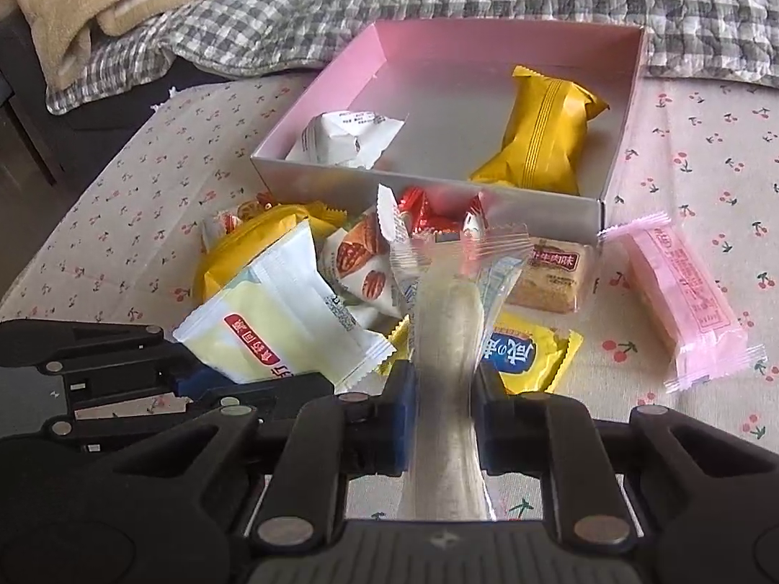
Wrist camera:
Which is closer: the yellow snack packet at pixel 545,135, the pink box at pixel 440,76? the yellow snack packet
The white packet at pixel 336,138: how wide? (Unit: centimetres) 6 cm
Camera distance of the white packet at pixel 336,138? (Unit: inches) 14 in
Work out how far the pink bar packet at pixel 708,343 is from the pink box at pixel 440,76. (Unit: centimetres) 33 cm
